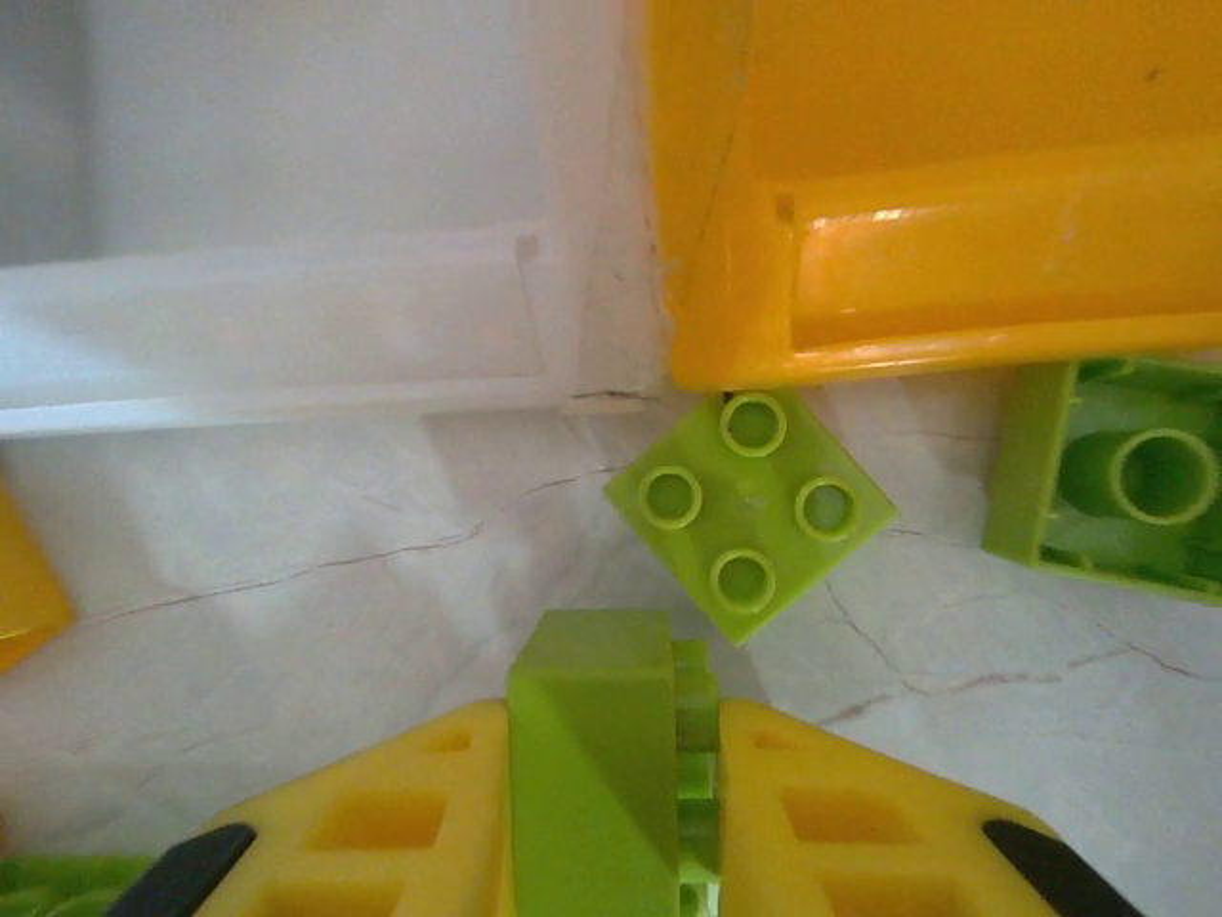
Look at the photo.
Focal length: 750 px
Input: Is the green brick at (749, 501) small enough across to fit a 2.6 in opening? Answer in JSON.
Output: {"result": true}
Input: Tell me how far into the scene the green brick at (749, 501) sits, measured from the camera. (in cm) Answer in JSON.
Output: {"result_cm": 11.1}
